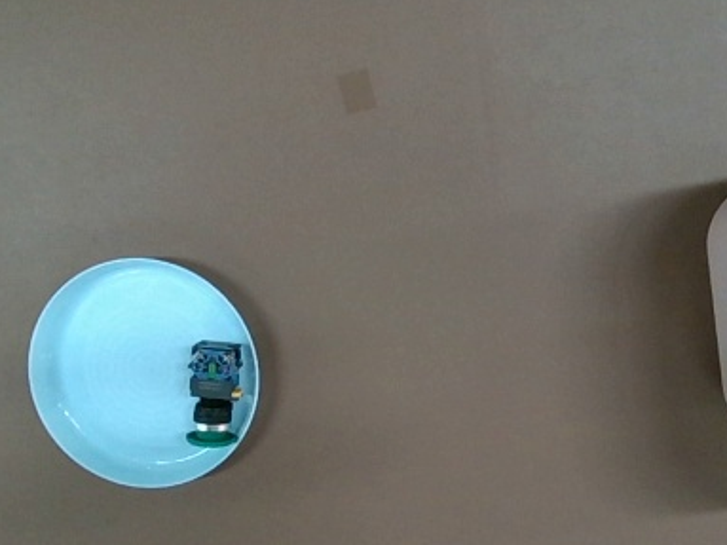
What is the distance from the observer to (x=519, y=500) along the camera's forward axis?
584mm

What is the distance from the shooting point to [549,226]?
55.9cm

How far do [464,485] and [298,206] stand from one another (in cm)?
25.8

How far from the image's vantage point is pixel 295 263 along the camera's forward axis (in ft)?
1.90

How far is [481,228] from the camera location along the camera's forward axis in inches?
22.18

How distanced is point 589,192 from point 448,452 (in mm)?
231

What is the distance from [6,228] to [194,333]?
17.3 cm

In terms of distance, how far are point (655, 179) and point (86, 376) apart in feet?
1.55

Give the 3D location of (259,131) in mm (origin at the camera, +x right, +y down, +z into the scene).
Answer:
(-80, -107, 569)

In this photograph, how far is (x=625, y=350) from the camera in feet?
1.85

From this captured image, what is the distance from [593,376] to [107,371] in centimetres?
38.7

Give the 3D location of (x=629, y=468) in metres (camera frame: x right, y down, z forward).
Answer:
(0.211, 0.155, 0.574)

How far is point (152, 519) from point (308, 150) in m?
0.33

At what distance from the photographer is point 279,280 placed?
580mm

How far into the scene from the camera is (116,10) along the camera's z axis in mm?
568

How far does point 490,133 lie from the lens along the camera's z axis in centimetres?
55.5

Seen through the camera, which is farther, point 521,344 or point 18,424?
point 18,424

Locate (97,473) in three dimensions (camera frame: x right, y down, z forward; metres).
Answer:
(-0.214, 0.162, 0.590)

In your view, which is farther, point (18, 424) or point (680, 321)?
point (18, 424)

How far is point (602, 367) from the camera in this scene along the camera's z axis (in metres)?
0.57
